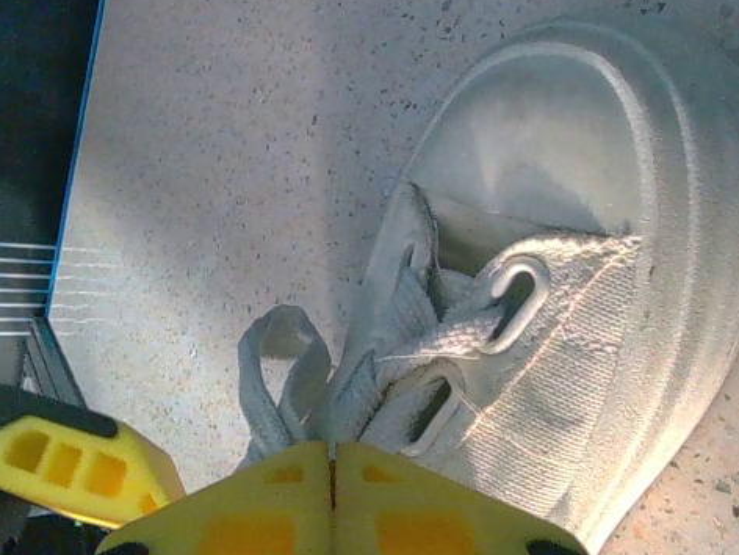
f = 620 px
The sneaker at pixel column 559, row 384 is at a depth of 5.2 in.
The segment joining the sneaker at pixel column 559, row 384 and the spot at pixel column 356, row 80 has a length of 7.0 in.
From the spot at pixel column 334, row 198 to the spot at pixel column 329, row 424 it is 5.5 in.
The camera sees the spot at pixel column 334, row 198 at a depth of 10.8 in.
